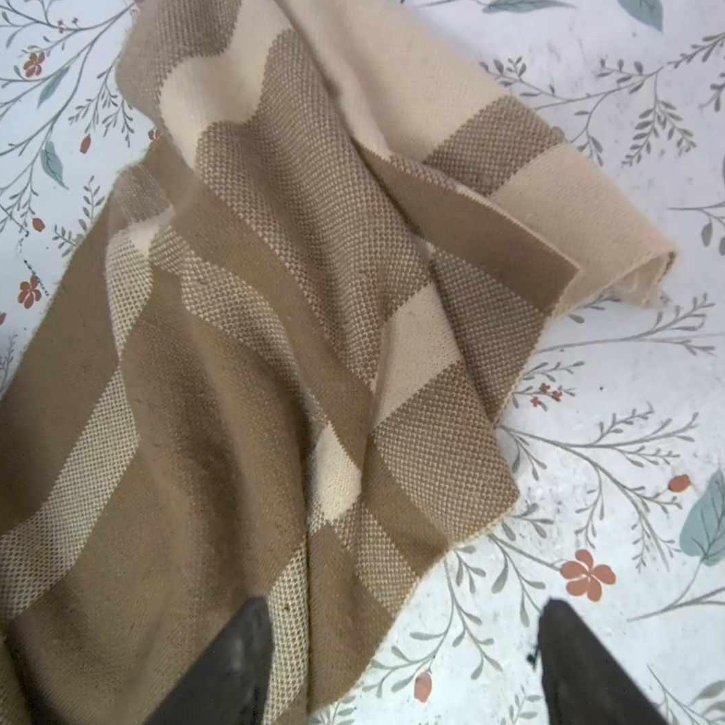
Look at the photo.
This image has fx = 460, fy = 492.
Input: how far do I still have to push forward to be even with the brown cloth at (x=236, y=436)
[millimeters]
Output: 99 mm
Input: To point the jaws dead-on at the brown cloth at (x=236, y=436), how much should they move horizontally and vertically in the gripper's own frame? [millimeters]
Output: 74 mm left / 24 mm down
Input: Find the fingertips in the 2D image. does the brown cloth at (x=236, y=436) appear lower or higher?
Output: higher
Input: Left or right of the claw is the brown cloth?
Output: left
